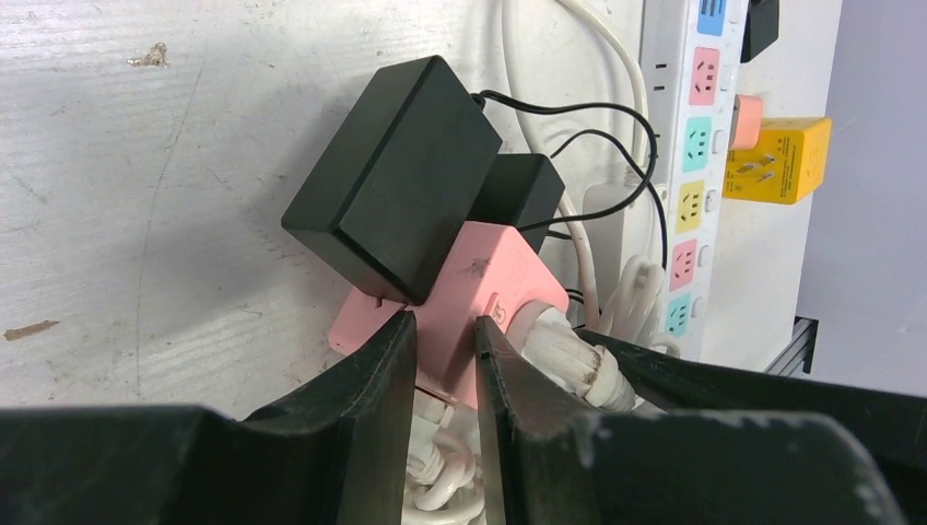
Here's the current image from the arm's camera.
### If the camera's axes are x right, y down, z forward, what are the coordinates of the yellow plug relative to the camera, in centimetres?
(25.8, -7.7, 38.5)

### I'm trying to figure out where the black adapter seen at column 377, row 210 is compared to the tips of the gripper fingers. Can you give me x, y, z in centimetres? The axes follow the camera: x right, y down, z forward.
(-1.9, -3.4, -1.1)

